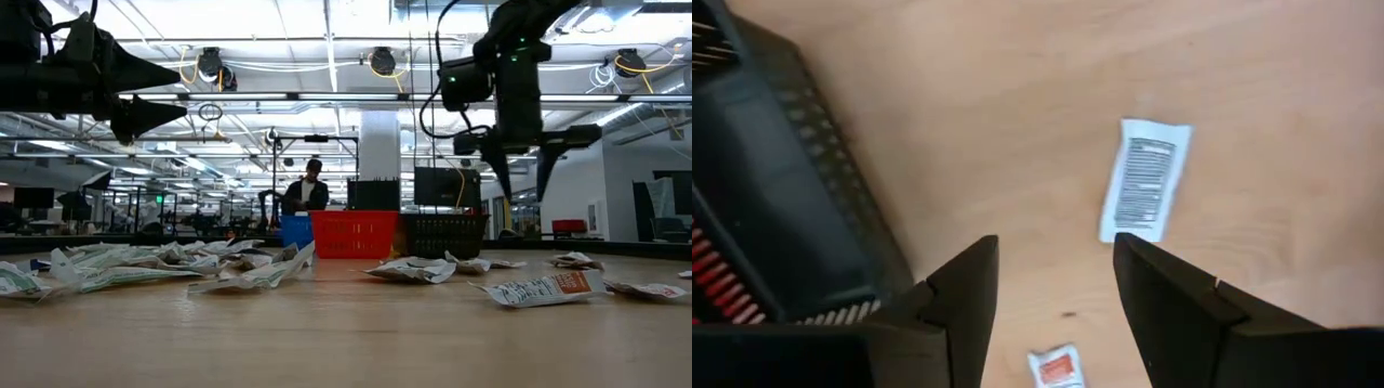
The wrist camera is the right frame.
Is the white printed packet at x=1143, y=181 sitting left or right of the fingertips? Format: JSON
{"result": "right"}

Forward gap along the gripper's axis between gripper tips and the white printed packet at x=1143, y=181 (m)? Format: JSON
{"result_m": 0.074}

